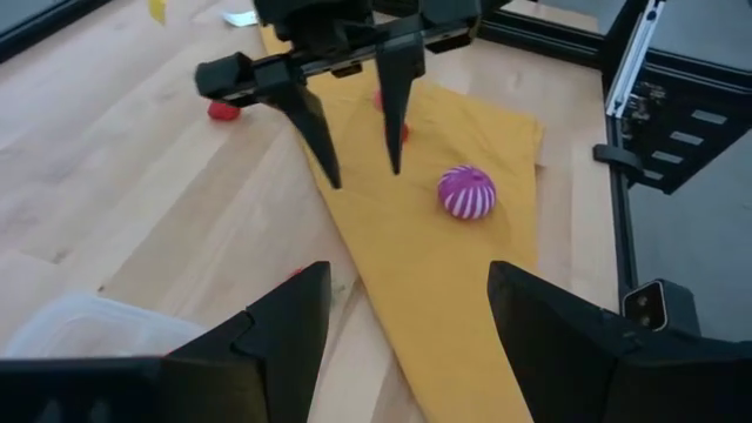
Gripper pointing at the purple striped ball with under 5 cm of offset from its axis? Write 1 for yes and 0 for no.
0

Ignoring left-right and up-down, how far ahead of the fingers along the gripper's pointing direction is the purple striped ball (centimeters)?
About 24.6 cm

